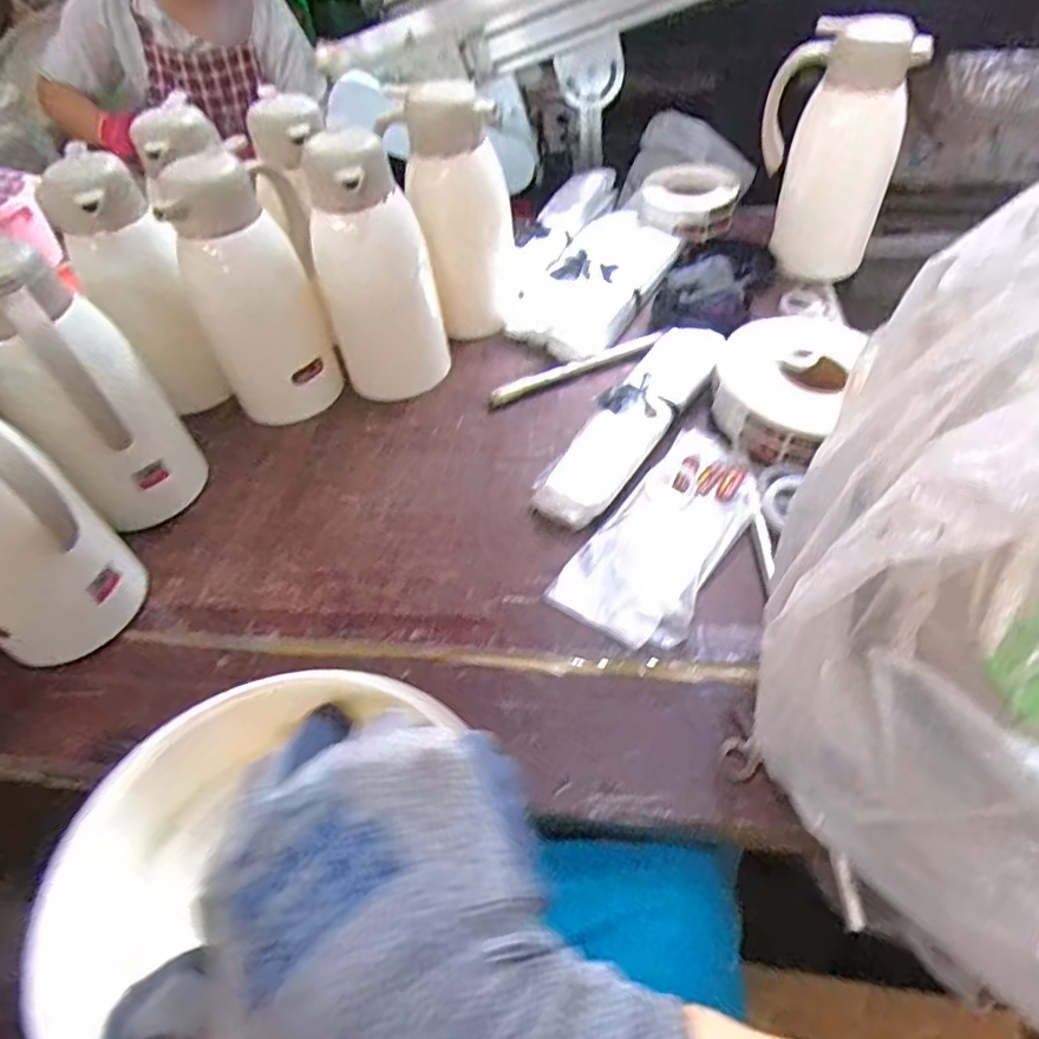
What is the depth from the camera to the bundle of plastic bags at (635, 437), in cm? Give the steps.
Edge pixels: (703, 330), (550, 521)
Actual size across the view ≈ 27.7 cm
Apparent size = √((703 − 550)² + (521 − 330)²) = 245 px
Focal length ≈ 670 px
Distance from the camera = focal length × actual size ÷ apparent size = 670 × 27.7 ÷ 245 = 75.8 cm
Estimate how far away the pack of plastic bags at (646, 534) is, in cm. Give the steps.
Edge pixels: (719, 439), (608, 636)
Actual size across the view ≈ 22.7 cm
Apparent size = √((719 − 608)² + (636 − 439)²) = 226 px
Distance from the camera = focal length × actual size ÷ apparent size = 670 × 22.7 ÷ 226 = 67.3 cm
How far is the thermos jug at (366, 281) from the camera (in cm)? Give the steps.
Edge pixels: (325, 129), (404, 401)
Actual size across the view ≈ 33.7 cm
Apparent size = √((404 − 325)² + (401 − 129)²) = 283 px
Distance from the camera = focal length × actual size ÷ apparent size = 670 × 33.7 ÷ 283 = 79.8 cm
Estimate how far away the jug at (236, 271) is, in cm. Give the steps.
Edge pixels: (187, 156), (309, 419)
Actual size across the view ≈ 34.0 cm
Apparent size = √((309 − 187)² + (419 − 156)²) = 290 px
Distance from the camera = focal length × actual size ÷ apparent size = 670 × 34.0 ÷ 290 = 78.6 cm
